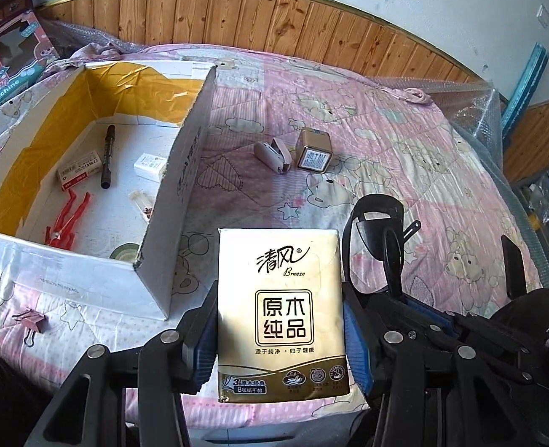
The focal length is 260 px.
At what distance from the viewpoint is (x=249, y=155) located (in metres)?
0.389

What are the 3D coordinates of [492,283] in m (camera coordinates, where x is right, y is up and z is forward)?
(0.409, -0.116, 0.349)

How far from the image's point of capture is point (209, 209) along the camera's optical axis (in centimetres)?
31.4

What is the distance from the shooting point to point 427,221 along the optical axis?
0.394 m

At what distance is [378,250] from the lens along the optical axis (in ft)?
0.504

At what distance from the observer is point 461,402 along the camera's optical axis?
4.3cm

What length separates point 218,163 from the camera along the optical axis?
1.198ft

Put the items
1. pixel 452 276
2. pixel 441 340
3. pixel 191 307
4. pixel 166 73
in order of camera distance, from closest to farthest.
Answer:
pixel 441 340
pixel 191 307
pixel 166 73
pixel 452 276

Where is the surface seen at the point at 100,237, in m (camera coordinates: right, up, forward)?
(-0.207, -0.017, 0.256)

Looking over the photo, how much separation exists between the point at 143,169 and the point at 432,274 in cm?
43.7

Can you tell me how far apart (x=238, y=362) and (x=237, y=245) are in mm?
48

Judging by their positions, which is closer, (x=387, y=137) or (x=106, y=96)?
(x=106, y=96)

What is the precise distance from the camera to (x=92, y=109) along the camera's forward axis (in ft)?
1.085

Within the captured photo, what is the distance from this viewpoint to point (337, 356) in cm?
9.2

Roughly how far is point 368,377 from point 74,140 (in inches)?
18.21

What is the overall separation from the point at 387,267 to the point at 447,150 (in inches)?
25.78

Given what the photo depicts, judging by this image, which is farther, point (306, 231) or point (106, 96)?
point (106, 96)

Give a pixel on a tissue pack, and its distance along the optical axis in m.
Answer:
(280, 314), 0.097 m

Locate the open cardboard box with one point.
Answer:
(180, 170)
